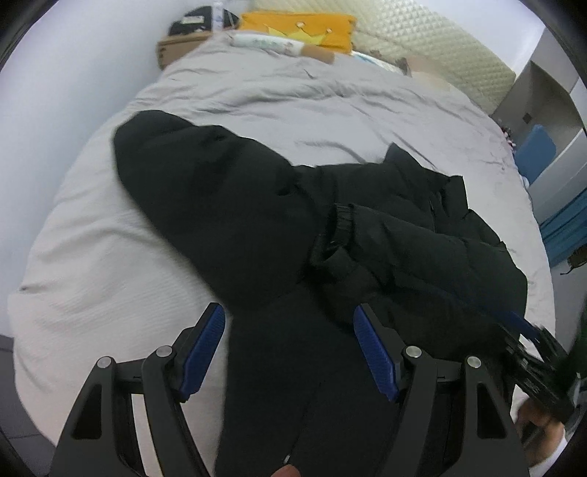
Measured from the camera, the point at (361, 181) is 32.5 centimeters away.
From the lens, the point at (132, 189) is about 25.3 centimeters away.
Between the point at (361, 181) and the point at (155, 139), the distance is 32.2 centimeters.
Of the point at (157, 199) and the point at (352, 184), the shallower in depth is the point at (157, 199).
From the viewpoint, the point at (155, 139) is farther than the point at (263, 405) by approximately 6.9 centimeters.
